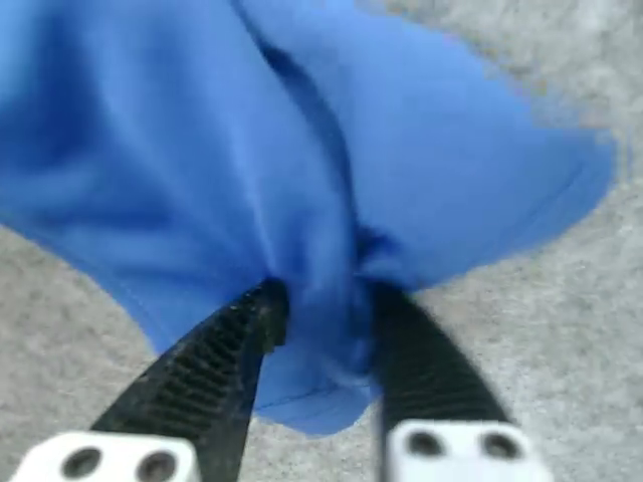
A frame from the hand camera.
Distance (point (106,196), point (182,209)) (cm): 1.8
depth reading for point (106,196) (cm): 11.3
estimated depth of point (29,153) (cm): 10.7
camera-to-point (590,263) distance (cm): 12.0
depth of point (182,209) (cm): 11.4
